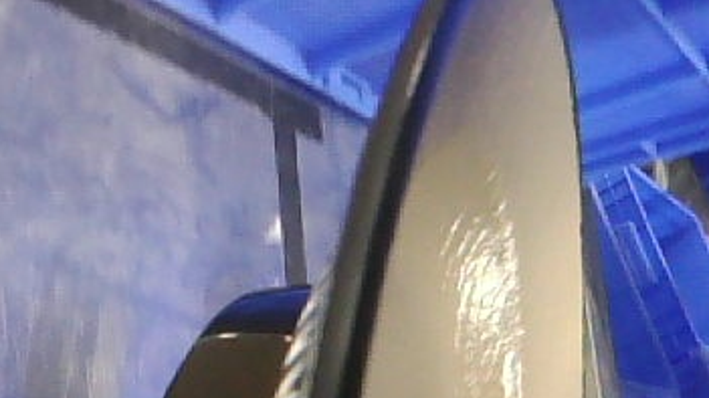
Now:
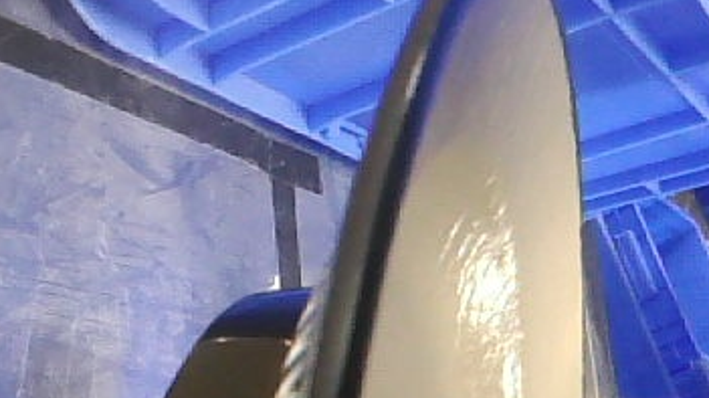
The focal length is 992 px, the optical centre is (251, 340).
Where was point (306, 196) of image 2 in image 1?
[307, 144]
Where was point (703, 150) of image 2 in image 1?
[699, 109]
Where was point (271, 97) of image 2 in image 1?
[274, 41]
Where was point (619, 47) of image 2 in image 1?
out of view
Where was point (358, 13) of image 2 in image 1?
out of view
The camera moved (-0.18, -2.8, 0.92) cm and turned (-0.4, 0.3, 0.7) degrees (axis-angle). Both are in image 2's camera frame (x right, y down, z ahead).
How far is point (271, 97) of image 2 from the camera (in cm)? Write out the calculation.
In image 1: (274, 41)
Lens distortion: small
Corrected for the turn = (274, 41) rotated by (0.4, -0.3, -0.7) degrees = (265, 33)
Disparity in y = 33 − 97 = -64 px
Pixels from centre = 33 − 340 = -307 px
Depth = (focal length × move down − pixels from centre × move ahead) / disparity = (992 × (-2.8) − (-307) × 0.92) / (-64) = (-2777.6 − (-282.44)) / (-64) = -2495.16 / (-64) = 39.0 cm
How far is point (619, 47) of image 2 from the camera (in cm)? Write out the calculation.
In image 1: out of view, so can't triangulate
Estimated depth ≈ 36.2 cm
